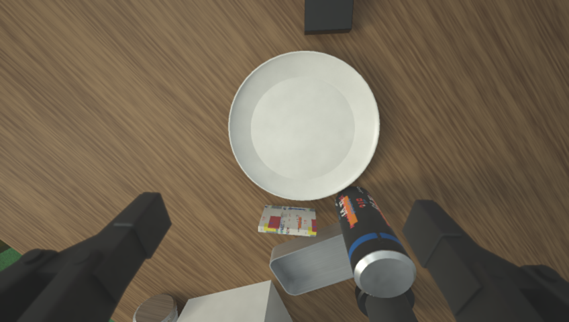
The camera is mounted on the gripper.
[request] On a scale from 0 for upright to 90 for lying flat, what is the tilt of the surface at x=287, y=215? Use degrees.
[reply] 0
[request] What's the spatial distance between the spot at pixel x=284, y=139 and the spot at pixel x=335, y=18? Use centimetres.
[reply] 14.7
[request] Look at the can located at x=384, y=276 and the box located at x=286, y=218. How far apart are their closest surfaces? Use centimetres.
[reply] 3.0
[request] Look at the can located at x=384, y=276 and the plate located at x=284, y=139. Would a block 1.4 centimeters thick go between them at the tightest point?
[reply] Nope.
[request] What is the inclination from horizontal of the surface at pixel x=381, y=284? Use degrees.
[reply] 0
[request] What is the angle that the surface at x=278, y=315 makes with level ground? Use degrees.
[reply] 90
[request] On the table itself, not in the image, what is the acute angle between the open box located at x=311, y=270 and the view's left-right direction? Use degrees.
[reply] 28
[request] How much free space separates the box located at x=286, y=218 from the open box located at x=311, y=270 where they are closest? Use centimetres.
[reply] 2.8
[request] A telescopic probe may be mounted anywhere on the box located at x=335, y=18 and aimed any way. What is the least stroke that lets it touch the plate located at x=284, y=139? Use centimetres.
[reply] 1.9
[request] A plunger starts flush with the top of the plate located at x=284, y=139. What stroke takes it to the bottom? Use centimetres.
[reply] 1.2
